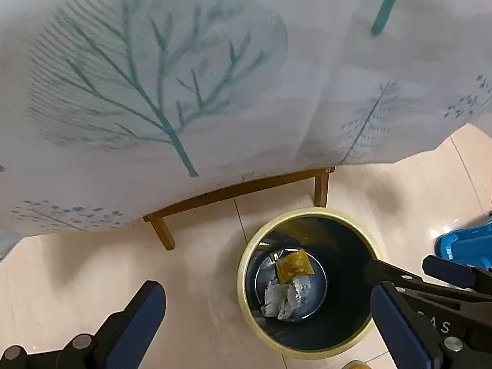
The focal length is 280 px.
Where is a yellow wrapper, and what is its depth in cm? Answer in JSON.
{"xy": [294, 265], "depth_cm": 63.3}
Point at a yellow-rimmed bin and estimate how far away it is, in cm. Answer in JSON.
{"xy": [266, 340], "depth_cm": 37.8}
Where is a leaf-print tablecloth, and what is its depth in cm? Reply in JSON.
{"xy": [185, 53], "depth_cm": 7.5}
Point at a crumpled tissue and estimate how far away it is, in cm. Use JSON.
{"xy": [282, 298], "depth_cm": 59.4}
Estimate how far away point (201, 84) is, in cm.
9.2
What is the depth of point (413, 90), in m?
0.13
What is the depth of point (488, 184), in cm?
77.8
